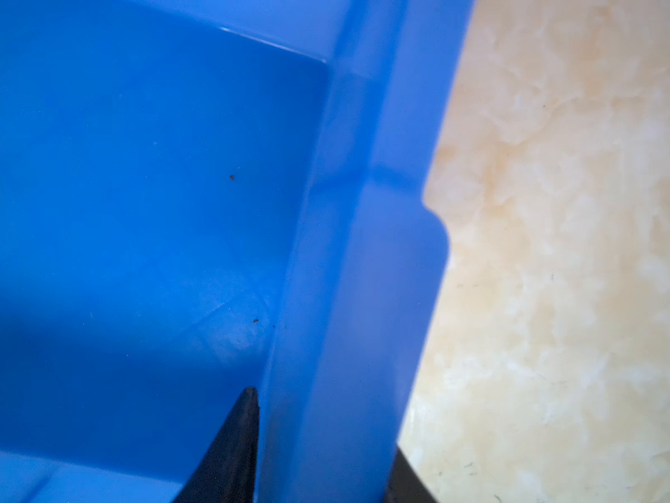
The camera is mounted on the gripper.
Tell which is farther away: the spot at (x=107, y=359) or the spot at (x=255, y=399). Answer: the spot at (x=107, y=359)
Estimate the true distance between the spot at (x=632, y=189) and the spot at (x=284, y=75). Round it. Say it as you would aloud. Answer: twenty centimetres
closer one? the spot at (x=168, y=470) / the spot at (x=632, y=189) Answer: the spot at (x=168, y=470)
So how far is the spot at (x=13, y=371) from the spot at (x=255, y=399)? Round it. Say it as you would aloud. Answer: fourteen centimetres
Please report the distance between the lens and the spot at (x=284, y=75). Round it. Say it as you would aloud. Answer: thirteen centimetres
